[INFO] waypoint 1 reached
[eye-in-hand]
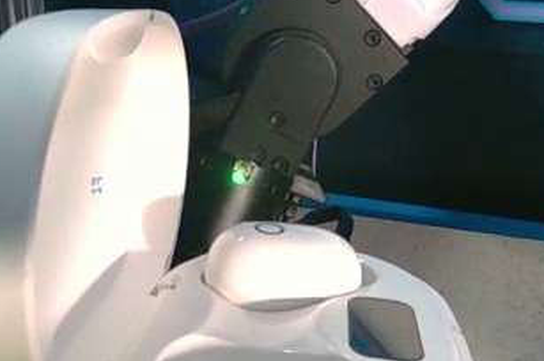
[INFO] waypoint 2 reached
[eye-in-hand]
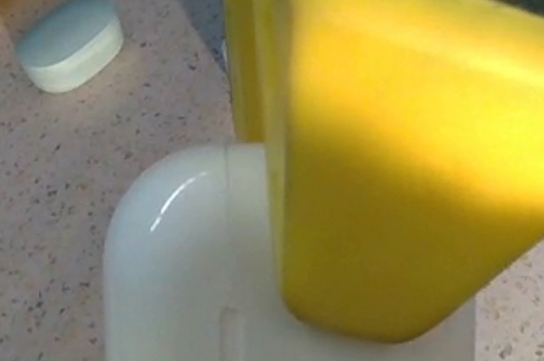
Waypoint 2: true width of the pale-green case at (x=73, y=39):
5.7 centimeters.
